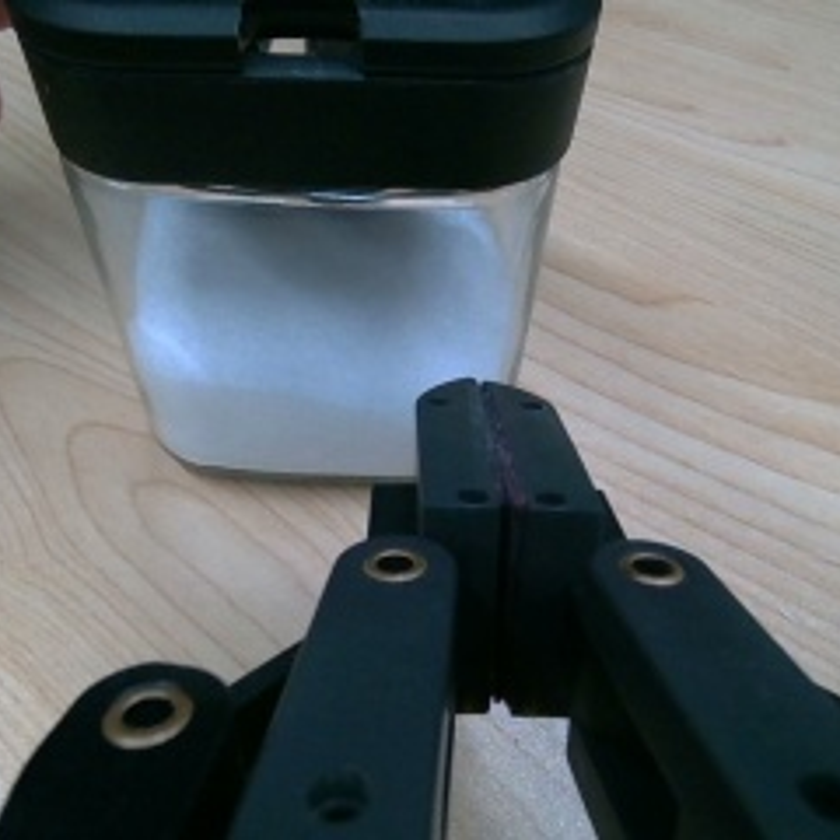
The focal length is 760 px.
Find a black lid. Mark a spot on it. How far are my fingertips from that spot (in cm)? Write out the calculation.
Where the fingertips would meet: pixel (475, 464), depth ≈ 11.2 cm
Black lid: pixel (285, 96), depth ≈ 8.8 cm
Ahead = object depth - fingertip depth = 8.8 - 11.2 = -2.4 cm
Right of the fingertips ≈ -2.4 cm
Down from the fingertips ≈ -4.4 cm
Distance = √(ahead² + right² + down²) = √((-2.4)² + (-2.4)² + (-4.4)²) = 5.6 cm
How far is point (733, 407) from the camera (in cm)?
16.7
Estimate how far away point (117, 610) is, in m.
0.13
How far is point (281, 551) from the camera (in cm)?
13.8
